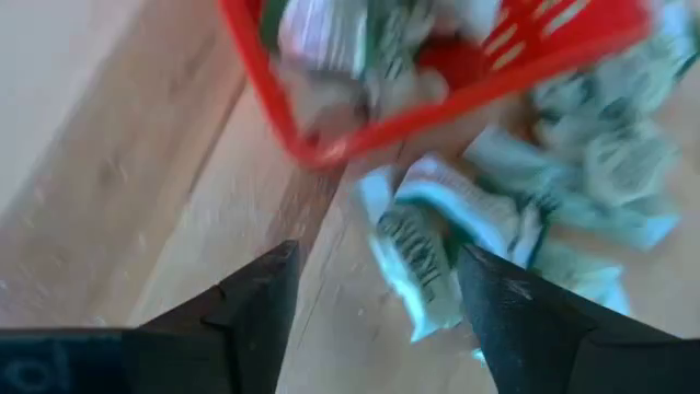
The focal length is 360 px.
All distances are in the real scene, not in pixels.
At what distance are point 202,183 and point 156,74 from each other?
1.56 inches

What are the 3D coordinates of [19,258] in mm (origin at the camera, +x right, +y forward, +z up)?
(-95, 101, -18)

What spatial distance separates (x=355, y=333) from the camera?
12.1 centimetres

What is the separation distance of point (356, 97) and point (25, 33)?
0.105 meters

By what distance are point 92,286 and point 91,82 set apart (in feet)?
0.209

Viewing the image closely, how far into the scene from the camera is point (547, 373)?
6.8 centimetres

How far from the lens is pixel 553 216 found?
0.459ft

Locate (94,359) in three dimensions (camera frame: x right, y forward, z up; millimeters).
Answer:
(-26, 35, -16)

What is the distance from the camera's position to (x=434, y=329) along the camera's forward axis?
4.74 inches

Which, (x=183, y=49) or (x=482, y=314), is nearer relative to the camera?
(x=482, y=314)

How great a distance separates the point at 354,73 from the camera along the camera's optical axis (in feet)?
0.329

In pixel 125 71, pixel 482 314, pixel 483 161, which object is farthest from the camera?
pixel 483 161

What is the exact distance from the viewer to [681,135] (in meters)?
0.172

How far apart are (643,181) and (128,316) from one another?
187 mm

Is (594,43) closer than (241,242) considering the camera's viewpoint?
Yes

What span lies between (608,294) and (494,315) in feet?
0.246

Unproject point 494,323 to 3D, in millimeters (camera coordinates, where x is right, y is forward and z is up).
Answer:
(36, 87, -31)

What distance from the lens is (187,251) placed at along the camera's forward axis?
0.112m

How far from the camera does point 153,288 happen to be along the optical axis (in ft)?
0.355

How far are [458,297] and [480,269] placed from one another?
3.8 centimetres

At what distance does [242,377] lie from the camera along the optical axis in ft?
0.216

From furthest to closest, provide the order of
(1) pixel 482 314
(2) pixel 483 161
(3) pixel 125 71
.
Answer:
(2) pixel 483 161, (3) pixel 125 71, (1) pixel 482 314

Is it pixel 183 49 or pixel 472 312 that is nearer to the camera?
pixel 472 312
